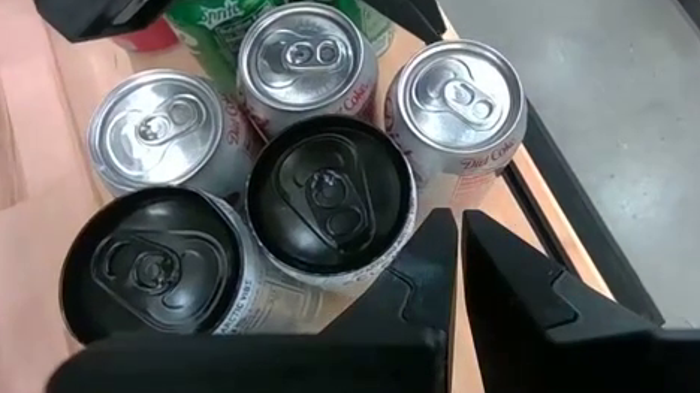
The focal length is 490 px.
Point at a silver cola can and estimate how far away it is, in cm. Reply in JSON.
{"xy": [307, 56], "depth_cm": 21.5}
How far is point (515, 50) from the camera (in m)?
1.519
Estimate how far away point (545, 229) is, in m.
0.454
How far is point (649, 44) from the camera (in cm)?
154.3
